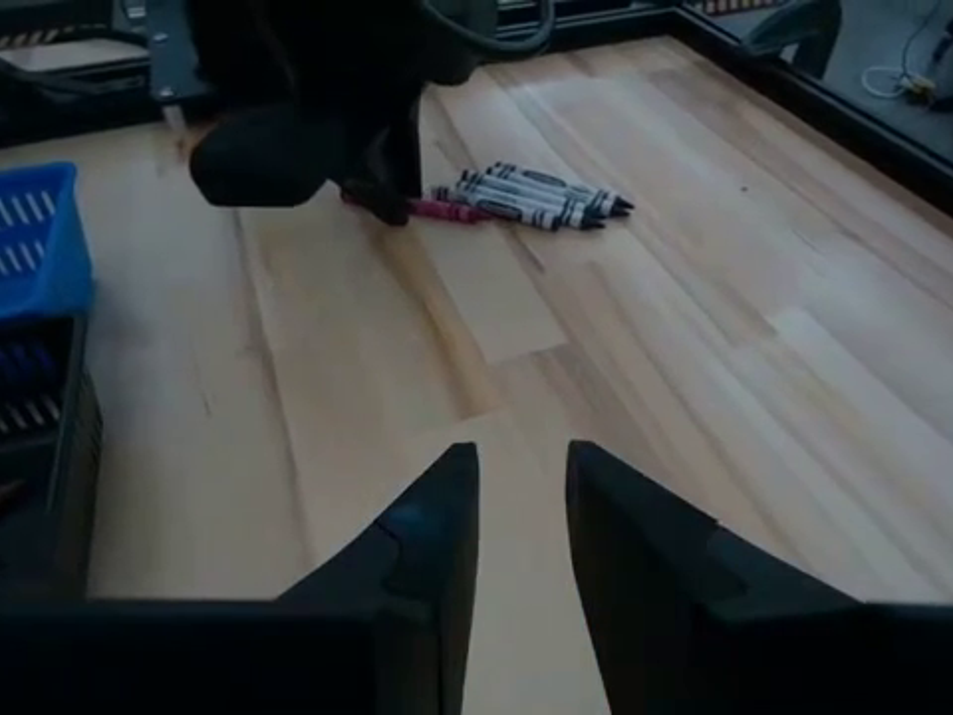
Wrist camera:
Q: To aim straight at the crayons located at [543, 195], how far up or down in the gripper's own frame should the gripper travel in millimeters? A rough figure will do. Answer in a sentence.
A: In the tool frame, the crayons located at [543, 195]'s up/down displacement from the approach line is 12 mm up.
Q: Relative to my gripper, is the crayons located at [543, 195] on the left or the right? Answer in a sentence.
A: The lateral correction needed for the crayons located at [543, 195] is to the right.
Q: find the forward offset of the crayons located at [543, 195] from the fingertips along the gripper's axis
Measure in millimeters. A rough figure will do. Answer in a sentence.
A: Ignoring sideways offset, the crayons located at [543, 195] are ahead of the fingertips along the approach axis by 296 mm.
